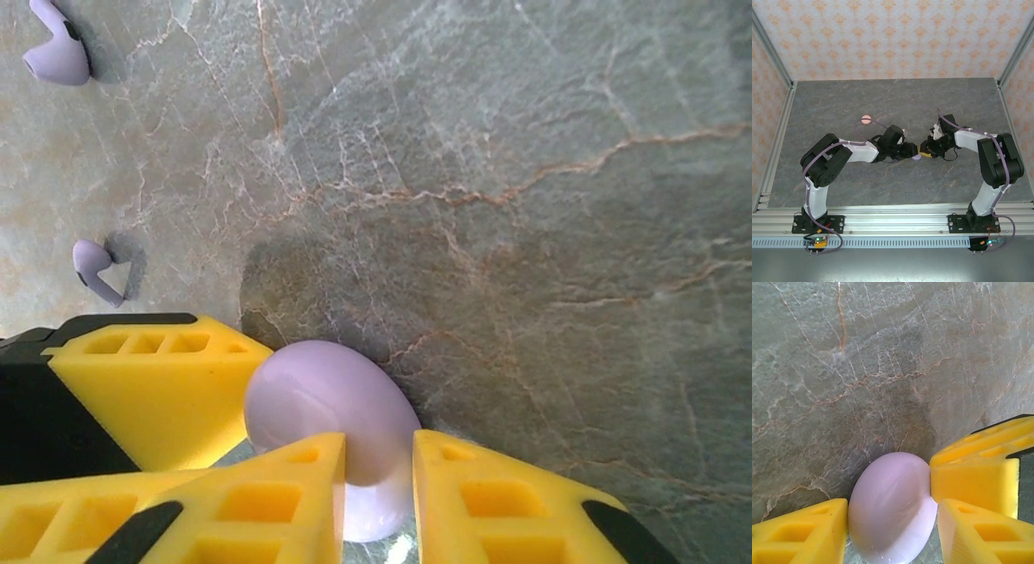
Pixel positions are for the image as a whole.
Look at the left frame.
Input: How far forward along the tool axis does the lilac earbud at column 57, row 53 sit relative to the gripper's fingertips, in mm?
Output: approx. 87 mm
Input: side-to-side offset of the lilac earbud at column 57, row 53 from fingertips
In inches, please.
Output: 3.9 in left
